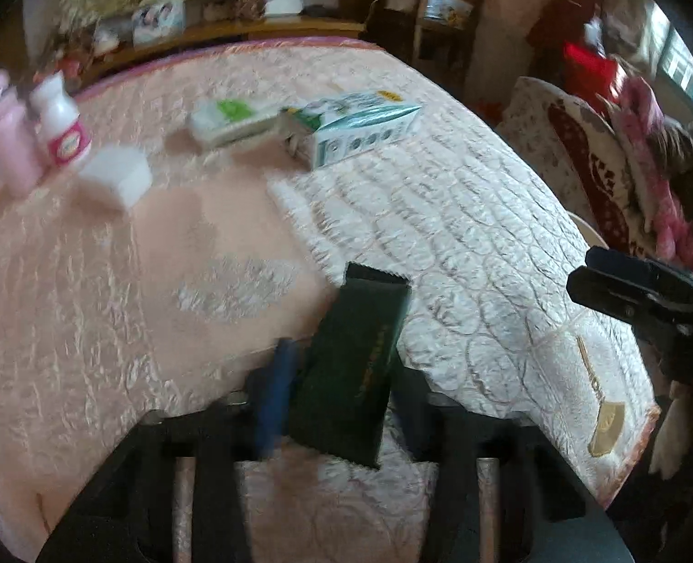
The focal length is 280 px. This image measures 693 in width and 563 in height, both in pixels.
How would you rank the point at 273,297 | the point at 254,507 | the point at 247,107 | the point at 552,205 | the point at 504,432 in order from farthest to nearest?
the point at 552,205 > the point at 247,107 > the point at 273,297 > the point at 254,507 > the point at 504,432

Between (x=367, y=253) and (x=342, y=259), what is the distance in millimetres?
16

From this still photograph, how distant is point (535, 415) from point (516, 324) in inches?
2.33

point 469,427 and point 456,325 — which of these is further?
point 456,325

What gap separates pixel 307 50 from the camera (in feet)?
1.24

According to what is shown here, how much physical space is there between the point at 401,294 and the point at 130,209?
0.19 meters

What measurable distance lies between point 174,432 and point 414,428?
0.231 feet

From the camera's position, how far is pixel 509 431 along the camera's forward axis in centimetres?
6.3

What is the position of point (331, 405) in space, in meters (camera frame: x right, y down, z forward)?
(-0.005, 0.047, 0.100)

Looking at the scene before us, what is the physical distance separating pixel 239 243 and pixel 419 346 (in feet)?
0.37

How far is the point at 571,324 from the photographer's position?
0.525 ft

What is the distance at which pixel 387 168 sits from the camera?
206 millimetres

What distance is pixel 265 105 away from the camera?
0.676ft

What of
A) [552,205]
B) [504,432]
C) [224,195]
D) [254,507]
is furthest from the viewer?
[552,205]

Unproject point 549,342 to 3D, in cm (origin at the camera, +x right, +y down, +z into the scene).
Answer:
(13.6, 4.1, 14.9)

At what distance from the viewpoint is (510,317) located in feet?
0.51

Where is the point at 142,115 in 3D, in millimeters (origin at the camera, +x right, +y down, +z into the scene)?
(-236, -196, 221)

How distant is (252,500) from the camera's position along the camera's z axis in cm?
8.8

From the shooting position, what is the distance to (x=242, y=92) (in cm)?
25.6

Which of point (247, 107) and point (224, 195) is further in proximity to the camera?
point (247, 107)

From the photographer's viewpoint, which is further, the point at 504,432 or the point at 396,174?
the point at 396,174

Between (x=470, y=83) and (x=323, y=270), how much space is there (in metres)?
1.54

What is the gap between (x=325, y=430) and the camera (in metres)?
0.10
